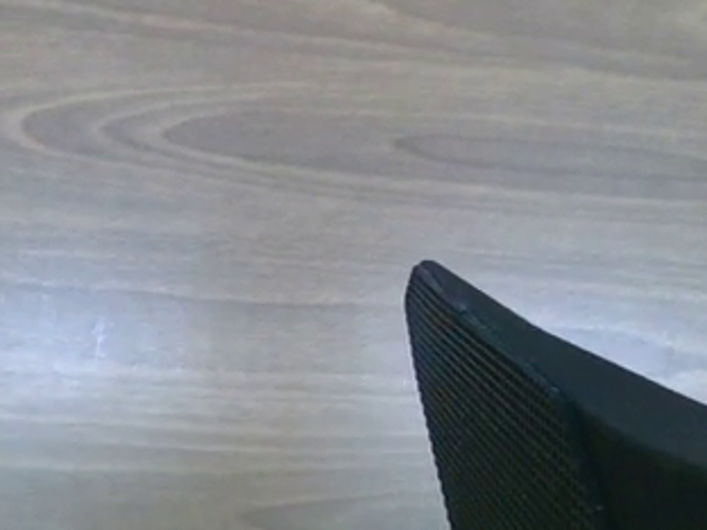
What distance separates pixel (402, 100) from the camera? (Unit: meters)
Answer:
About 0.372 m from the camera.
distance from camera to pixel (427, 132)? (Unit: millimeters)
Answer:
Maybe 372 mm.
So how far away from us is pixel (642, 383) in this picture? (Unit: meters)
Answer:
I'd estimate 0.101 m.
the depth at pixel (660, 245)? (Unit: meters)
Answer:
The camera is 0.384 m from pixel (660, 245).
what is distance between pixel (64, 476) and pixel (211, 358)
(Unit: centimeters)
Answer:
Straight line: 6.9 cm.
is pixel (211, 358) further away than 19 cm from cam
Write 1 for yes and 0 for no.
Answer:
1
